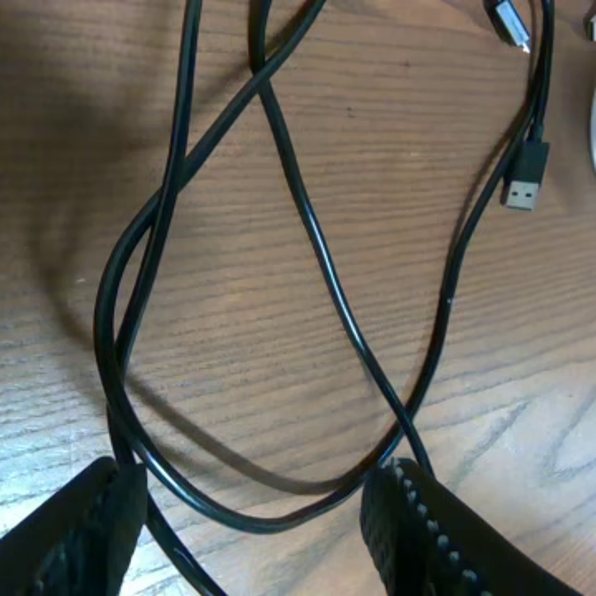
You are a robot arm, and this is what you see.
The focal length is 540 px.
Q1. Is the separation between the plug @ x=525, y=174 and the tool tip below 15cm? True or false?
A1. false

